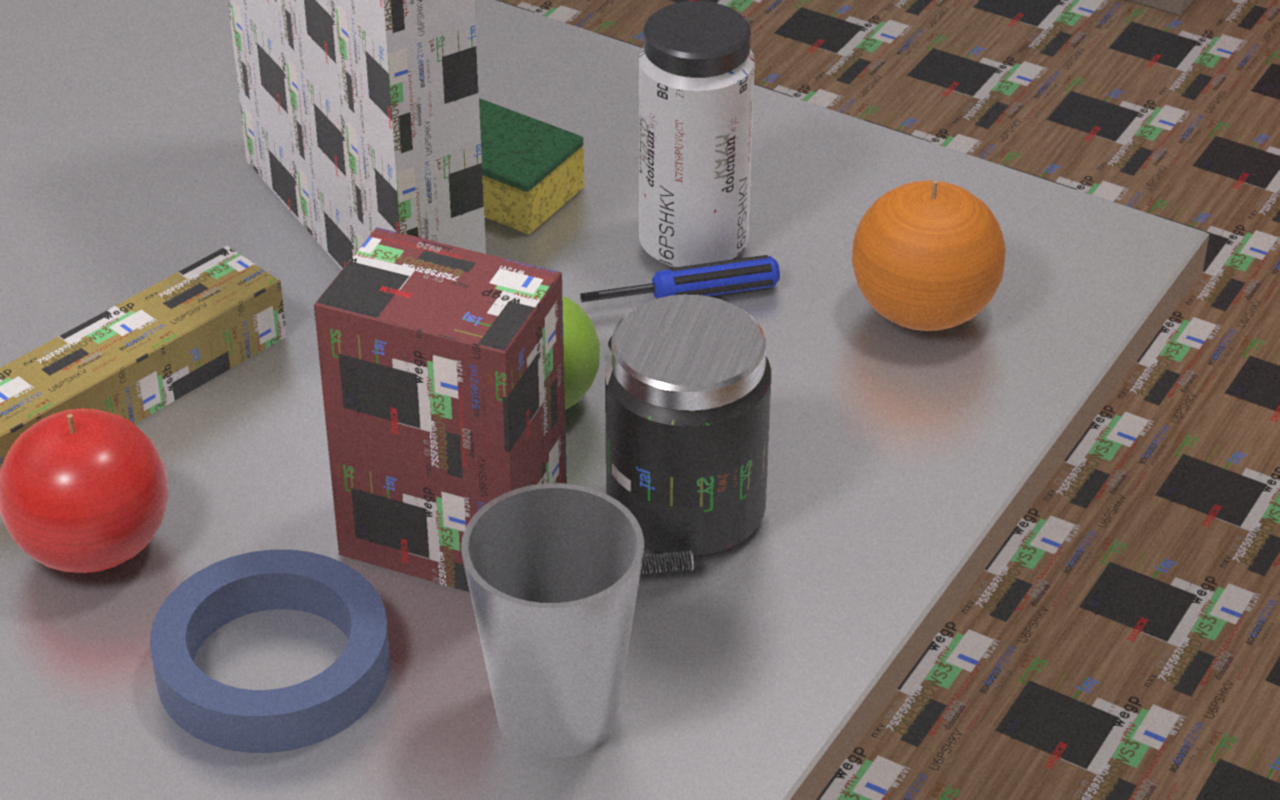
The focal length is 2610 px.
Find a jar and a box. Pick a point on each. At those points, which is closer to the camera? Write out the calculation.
Jar: at (695, 133), depth ≈ 138.2 cm
Box: at (436, 396), depth ≈ 117.7 cm
Comparison: 117.7 < 138.2
Closer: box
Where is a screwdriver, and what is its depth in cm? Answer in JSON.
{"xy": [703, 280], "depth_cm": 141.7}
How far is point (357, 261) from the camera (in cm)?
119.5
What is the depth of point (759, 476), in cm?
125.7
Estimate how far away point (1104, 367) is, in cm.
138.3
